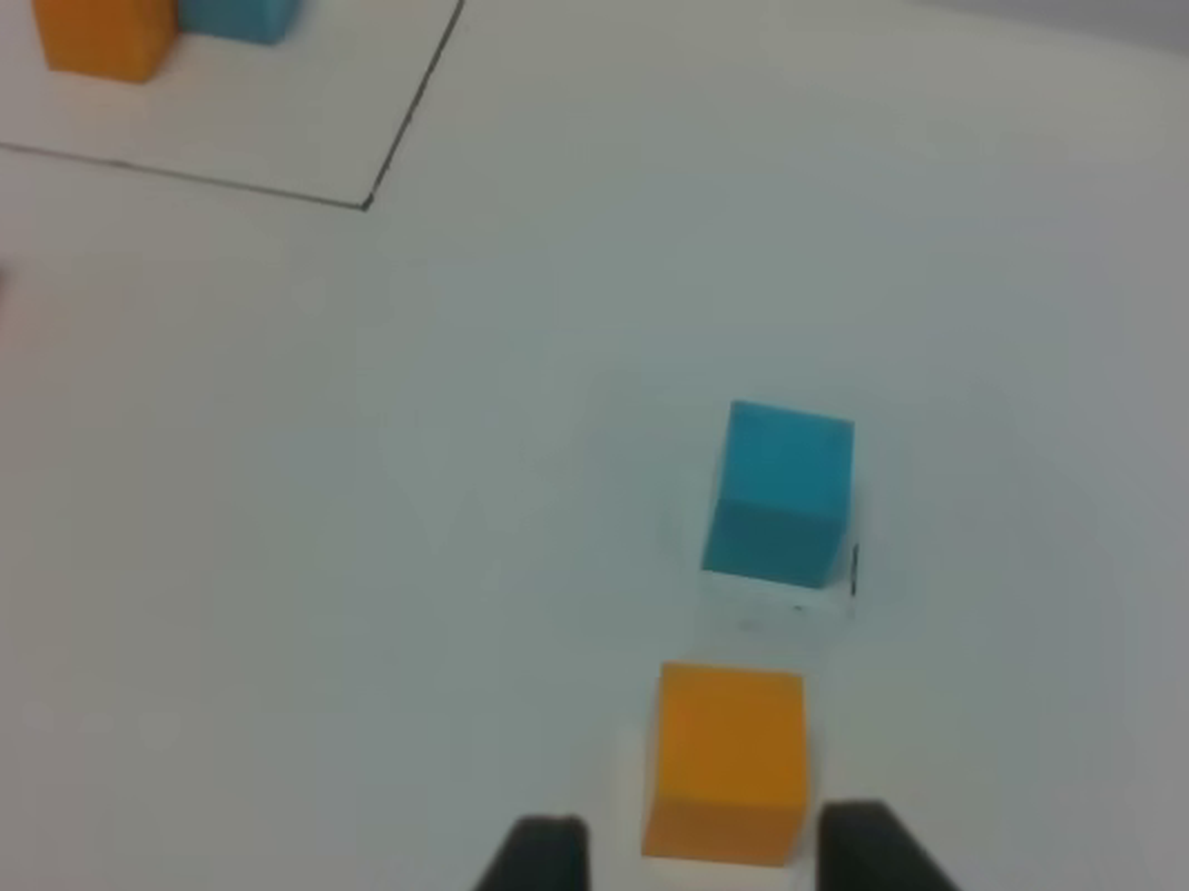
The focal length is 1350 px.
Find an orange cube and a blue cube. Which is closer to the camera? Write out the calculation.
Orange cube: at (726, 762), depth ≈ 35.0 cm
Blue cube: at (784, 495), depth ≈ 41.1 cm
Comparison: 35.0 < 41.1
Closer: orange cube
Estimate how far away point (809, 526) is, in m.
0.415
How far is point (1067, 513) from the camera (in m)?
0.476
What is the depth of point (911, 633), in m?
0.435
